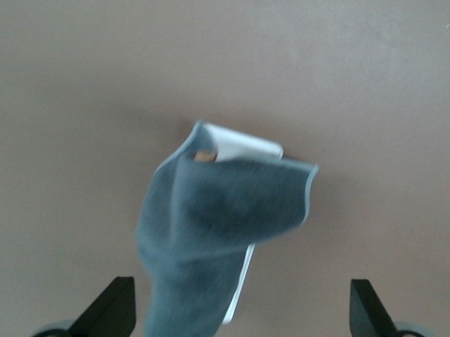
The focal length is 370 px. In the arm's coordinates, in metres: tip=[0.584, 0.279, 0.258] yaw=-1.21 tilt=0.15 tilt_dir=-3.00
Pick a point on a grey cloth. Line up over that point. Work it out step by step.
Grey cloth: pixel (206, 210)
Spot straight below the gripper: (261, 176)
Offset right in the picture ≈ -0.043 m
Offset up in the picture ≈ -0.018 m
Picture right, in the arm's axes = (cos(yaw), sin(yaw)) = (cos(-1.21), sin(-1.21)) = (0.353, -0.936)
Picture up, in the arm's axes = (-sin(yaw), cos(yaw)) = (0.936, 0.353)
Move = offset right × picture right + offset up × picture up = -0.043 × (0.353, -0.936) + (-0.018) × (0.936, 0.353) = (-0.032, 0.034) m
Goal = tip + move = (0.584, 0.279) + (-0.032, 0.034) = (0.552, 0.313) m
Length of the move = √((-0.032)² + 0.034²) = 0.047 m
Lined up before the move (within 0.02 m)? 0.047 ≥ 0.02, so no
